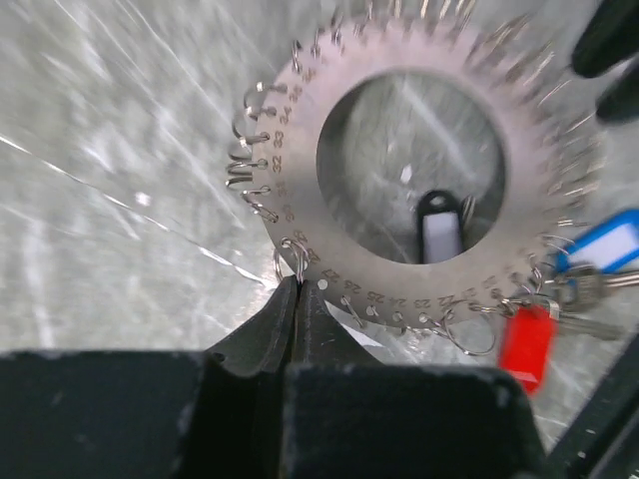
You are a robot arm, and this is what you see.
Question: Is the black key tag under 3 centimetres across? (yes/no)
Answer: yes

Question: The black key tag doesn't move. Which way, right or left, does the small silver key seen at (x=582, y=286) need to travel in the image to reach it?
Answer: left

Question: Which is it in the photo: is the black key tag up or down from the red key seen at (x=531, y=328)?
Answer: up

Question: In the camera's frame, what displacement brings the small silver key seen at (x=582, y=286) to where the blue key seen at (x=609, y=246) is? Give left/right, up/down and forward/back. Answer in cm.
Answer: 1.0 centimetres to the right, then 1.9 centimetres up, then 0.4 centimetres back

